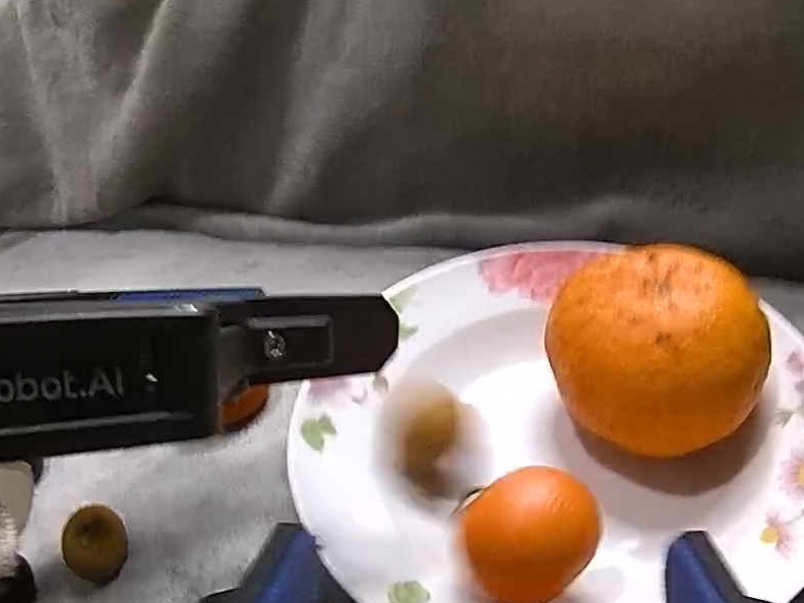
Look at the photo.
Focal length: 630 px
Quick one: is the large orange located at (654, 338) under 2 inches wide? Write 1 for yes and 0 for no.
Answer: 0
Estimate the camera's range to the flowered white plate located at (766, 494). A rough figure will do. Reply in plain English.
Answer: About 7 inches.
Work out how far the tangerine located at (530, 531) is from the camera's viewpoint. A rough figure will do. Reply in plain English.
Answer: Depth: 5 inches.
